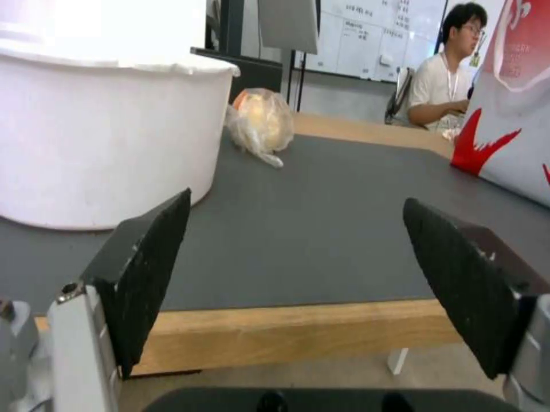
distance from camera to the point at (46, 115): 17.8 cm.
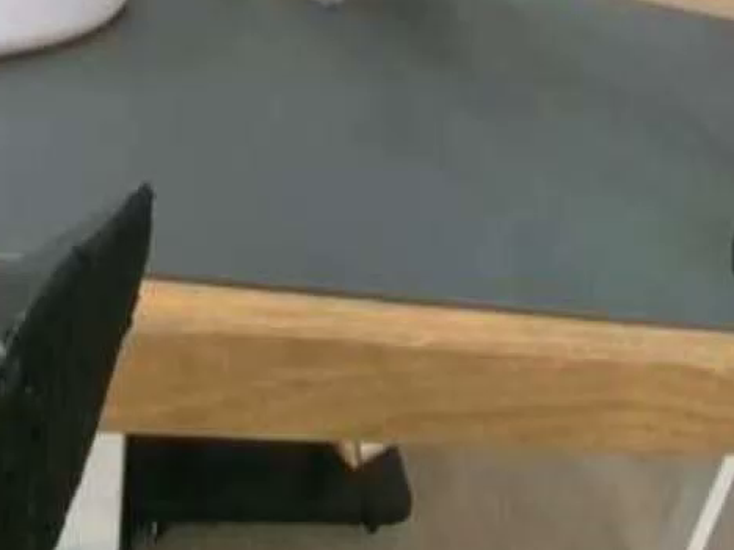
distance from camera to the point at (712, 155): 35.5 cm.
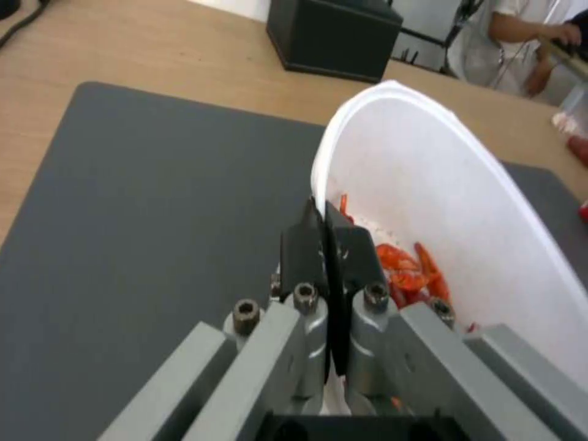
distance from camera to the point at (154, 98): 36.2 cm.
